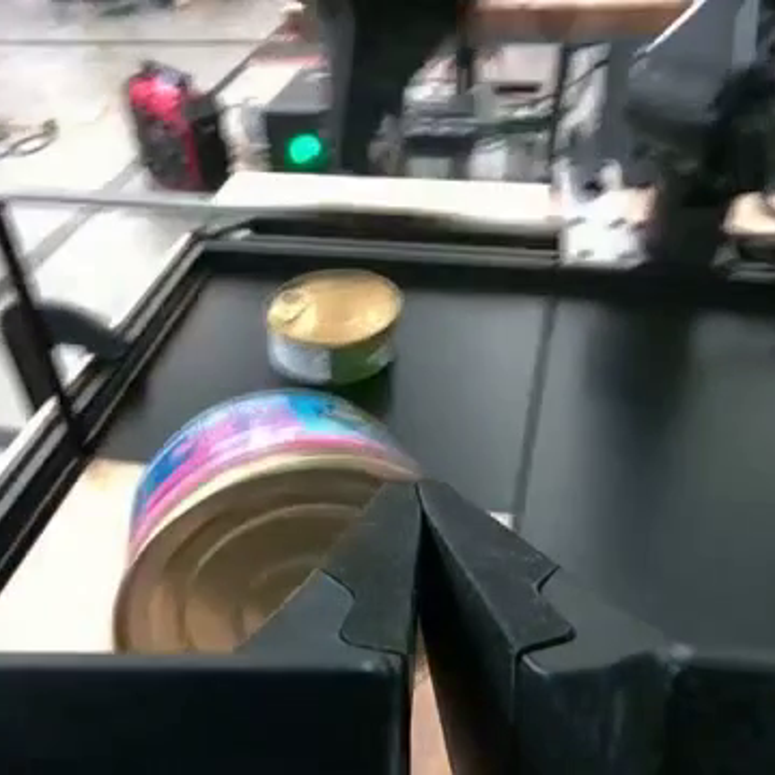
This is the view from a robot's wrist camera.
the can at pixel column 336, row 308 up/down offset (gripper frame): 0.05 m down
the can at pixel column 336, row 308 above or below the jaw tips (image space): above
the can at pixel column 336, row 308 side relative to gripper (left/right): left
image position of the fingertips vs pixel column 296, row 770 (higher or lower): higher
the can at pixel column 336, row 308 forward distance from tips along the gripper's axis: 0.34 m
